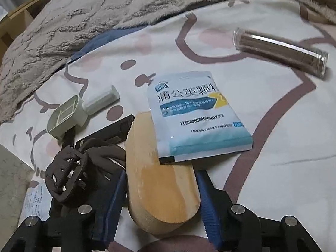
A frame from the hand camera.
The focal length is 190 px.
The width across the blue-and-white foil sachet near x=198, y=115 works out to 6 cm.
